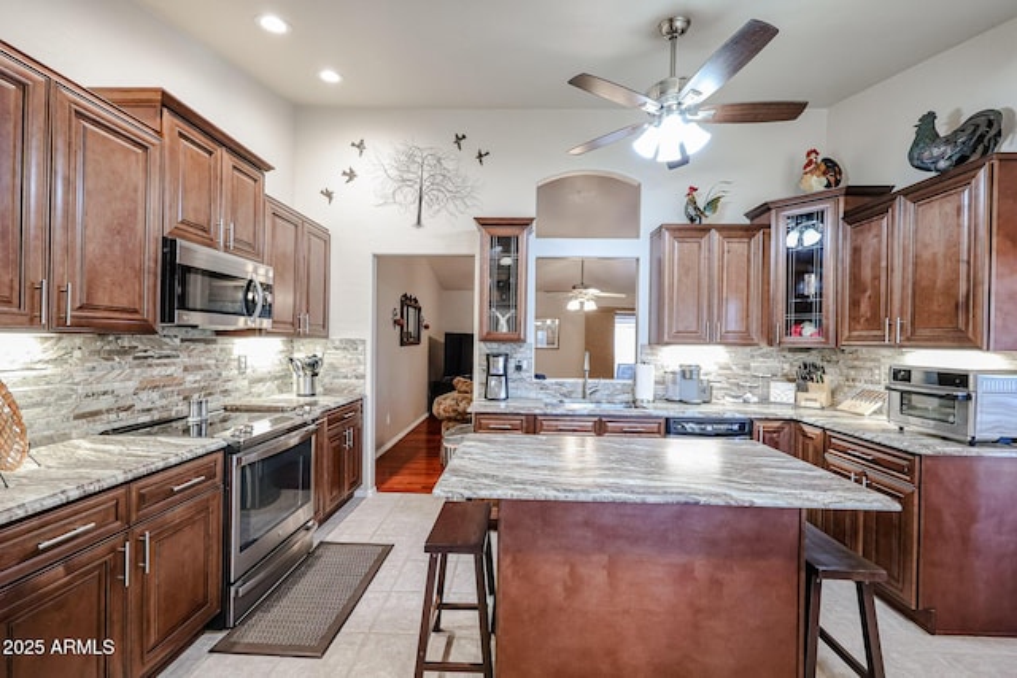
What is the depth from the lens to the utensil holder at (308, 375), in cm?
373.0
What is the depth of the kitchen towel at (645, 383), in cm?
371.9
